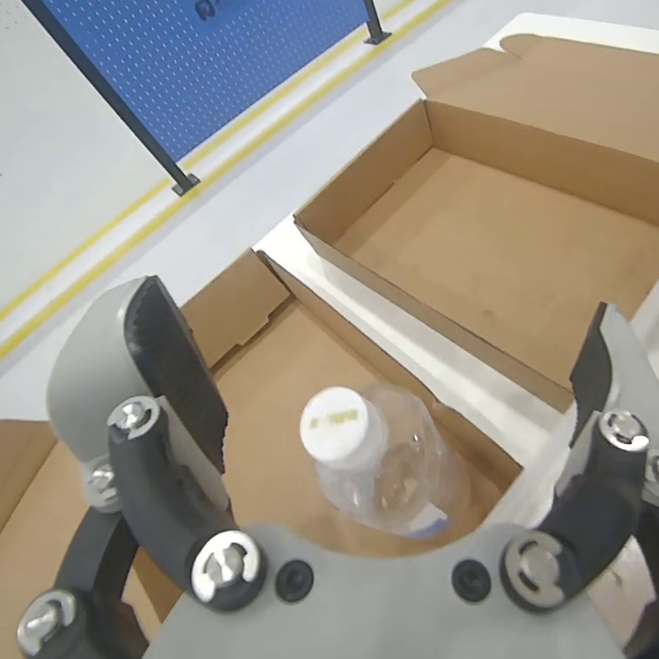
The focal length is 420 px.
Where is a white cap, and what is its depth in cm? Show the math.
Position in the image: (342, 427)
Edge pixels: (310, 399), (372, 462)
Apparent size = √((372 − 310)² + (462 − 399)²) = 88 px
True size ≈ 3.5 cm
Depth = focal length × true size / apparent size = 420 × 3.5 / 88 = 16.7 cm
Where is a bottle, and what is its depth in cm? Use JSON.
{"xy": [377, 449], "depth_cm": 16.6}
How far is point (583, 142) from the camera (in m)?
0.380
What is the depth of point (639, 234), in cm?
38.1
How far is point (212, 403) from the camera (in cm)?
11.6
